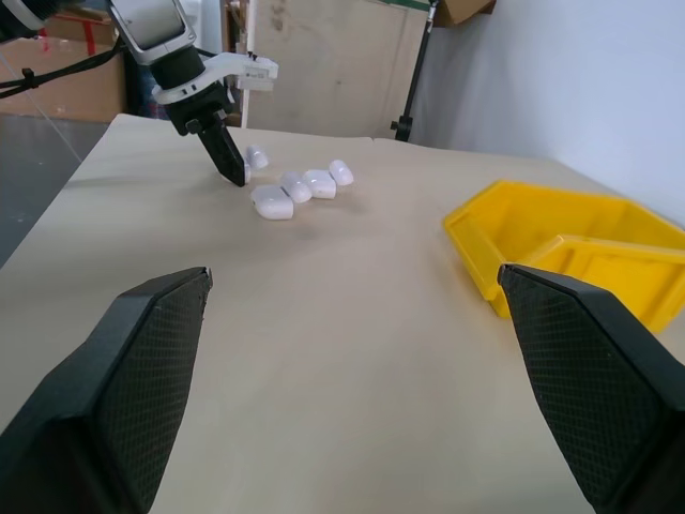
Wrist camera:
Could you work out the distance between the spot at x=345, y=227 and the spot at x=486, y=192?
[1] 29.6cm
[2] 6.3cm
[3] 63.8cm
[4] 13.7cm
[4] 13.7cm
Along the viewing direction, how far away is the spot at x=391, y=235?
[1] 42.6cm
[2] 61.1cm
[1] 42.6cm
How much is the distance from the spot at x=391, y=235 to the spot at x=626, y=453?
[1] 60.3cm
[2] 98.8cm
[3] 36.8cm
[3] 36.8cm
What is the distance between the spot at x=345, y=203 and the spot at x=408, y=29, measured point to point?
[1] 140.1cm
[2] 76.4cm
[2] 76.4cm
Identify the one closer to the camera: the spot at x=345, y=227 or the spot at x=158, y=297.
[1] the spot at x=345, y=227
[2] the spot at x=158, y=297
[2] the spot at x=158, y=297
